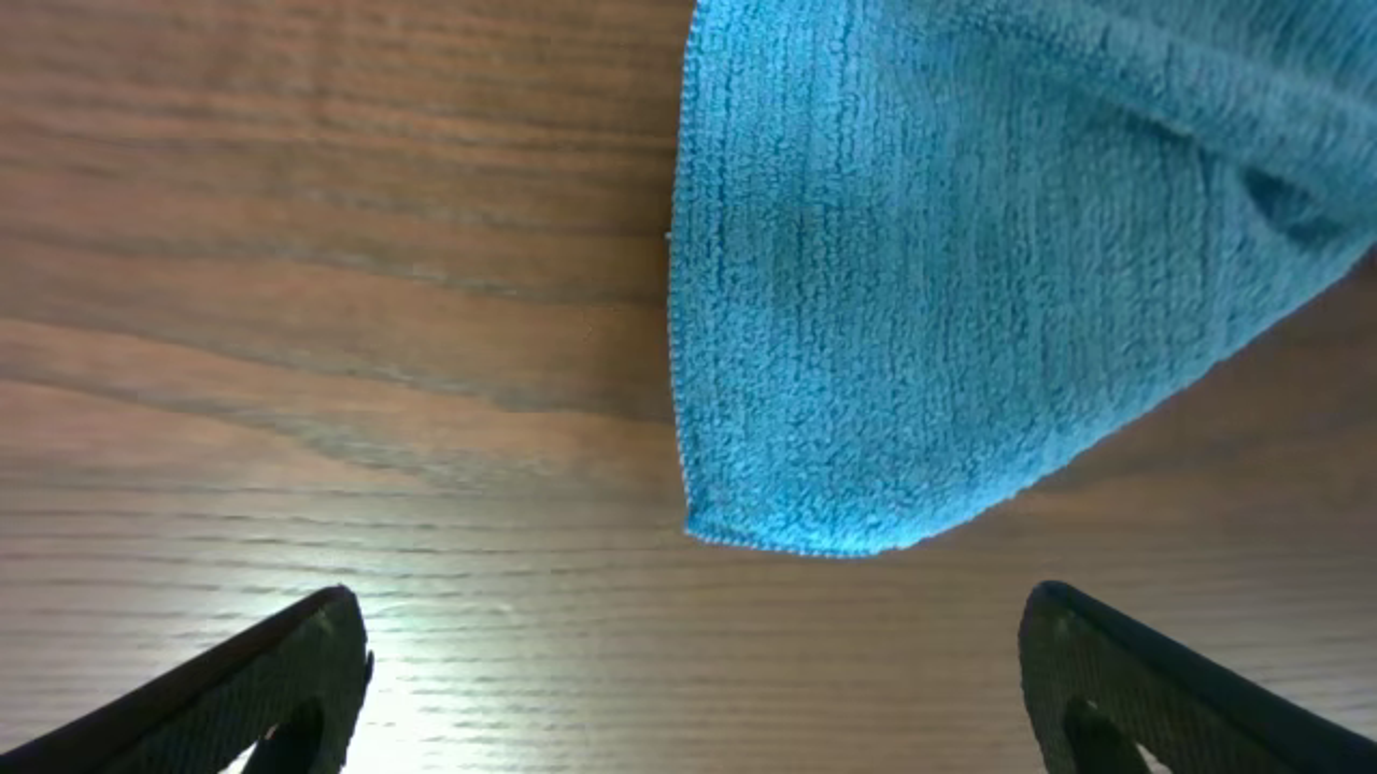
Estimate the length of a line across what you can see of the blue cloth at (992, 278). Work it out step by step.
Physical size ~ 16.5 cm
Edge pixels: (672, 278), (1339, 278)
Size in the image = 1339 - 672 = 667 px
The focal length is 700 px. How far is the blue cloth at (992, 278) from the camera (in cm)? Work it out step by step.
Distance = focal length * physical size / size in the image = 700 * 16.5 / 667 = 17.3 cm
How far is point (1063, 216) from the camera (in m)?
0.17
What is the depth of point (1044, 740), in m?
0.09
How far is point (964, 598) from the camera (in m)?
0.18
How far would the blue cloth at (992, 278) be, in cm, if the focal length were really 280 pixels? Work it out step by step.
Distance = focal length * physical size / size in the image = 280 * 16.5 / 667 = 6.9 cm
